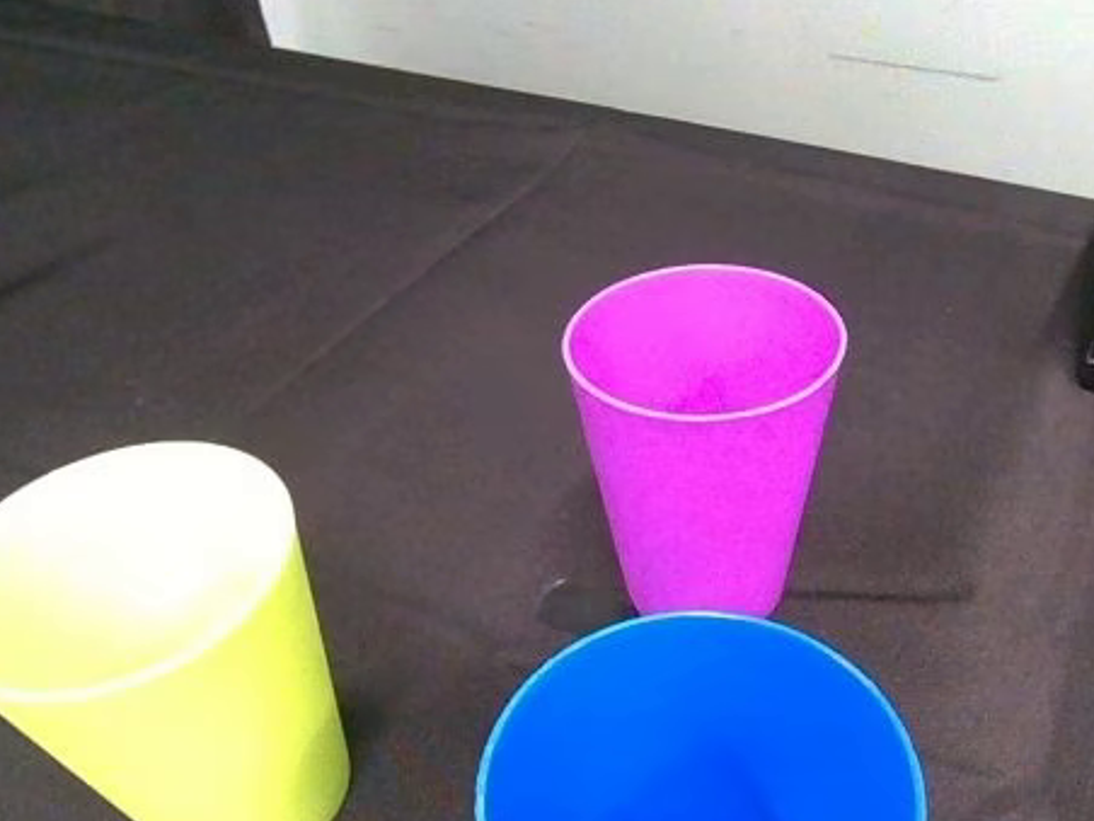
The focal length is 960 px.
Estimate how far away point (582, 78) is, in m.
0.823
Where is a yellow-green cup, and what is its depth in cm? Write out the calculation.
Pixel: (122, 606)
Edge pixels: (10, 495), (346, 757)
Span in the image = √((346 - 10)² + (757 - 495)²) = 426 px
Physical span ≈ 8.7 cm
Depth = focal length × physical span / span in the image = 960 × 8.7 / 426 = 19.6 cm
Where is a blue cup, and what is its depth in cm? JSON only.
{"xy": [703, 788], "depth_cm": 18.2}
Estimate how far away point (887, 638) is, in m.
0.259
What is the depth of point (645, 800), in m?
0.182
